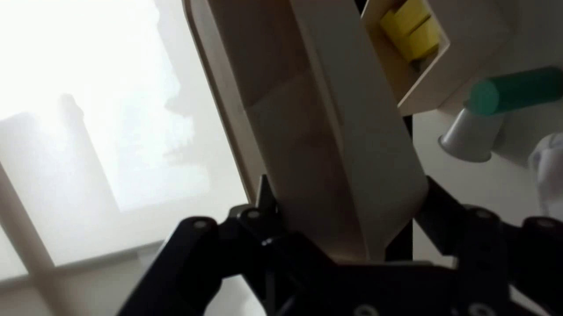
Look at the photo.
Q: which is nearer, the spot at pixel (419, 109) or the spot at pixel (138, 177)
A: the spot at pixel (419, 109)
Q: Compute the depth of the spot at pixel (262, 302) in camera coordinates.
A: 110 millimeters
Q: Which is nearer to the camera, would you say: the spot at pixel (476, 138) or the spot at pixel (192, 173)?
A: the spot at pixel (476, 138)
Q: Compared with the spot at pixel (462, 26), is the spot at pixel (433, 115) closer to the camera? Write 1 for yes and 0 for no.
A: 0
Q: Using depth, how far is the spot at pixel (138, 177) from the spot at pixel (433, 115)?
A: 1016 millimeters
Q: I need the actual distance from the spot at pixel (476, 138) to the spot at pixel (262, 302), not the on-screen one.
A: 294 millimeters
